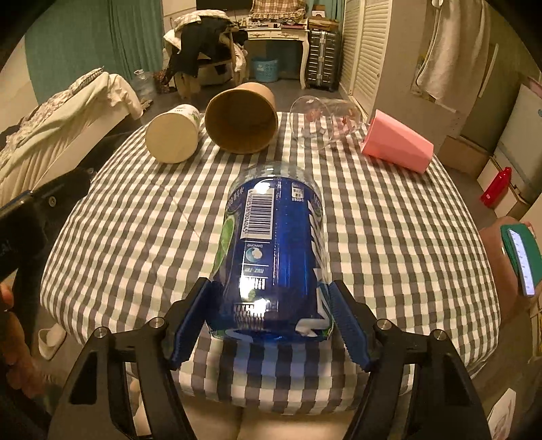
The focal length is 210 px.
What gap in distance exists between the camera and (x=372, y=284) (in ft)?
0.504

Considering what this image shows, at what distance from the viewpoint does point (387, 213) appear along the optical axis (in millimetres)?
200

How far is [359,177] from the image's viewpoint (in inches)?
9.15

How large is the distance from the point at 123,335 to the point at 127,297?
4.03 inches

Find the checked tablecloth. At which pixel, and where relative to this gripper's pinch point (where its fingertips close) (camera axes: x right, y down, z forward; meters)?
(390, 210), offset (0.130, -0.055, 0.073)

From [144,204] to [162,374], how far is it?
8.06 inches

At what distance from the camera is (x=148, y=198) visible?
210 mm

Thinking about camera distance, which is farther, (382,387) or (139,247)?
(139,247)

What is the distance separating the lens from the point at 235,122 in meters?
0.274

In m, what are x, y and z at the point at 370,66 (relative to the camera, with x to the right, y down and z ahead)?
(0.701, -1.135, 1.015)

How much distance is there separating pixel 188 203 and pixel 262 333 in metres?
0.164

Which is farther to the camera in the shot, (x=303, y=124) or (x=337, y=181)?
(x=303, y=124)

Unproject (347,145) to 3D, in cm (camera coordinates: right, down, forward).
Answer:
(11.2, -12.1, 27.5)

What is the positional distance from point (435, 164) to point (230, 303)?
37.9 centimetres

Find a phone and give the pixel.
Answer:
(520,257)

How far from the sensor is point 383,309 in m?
0.140

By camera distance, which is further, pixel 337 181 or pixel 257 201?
pixel 337 181

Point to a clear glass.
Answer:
[325,120]

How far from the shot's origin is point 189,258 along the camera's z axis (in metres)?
0.167

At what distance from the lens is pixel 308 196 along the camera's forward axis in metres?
0.123

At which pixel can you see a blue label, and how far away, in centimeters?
[273,250], 9.6 centimeters
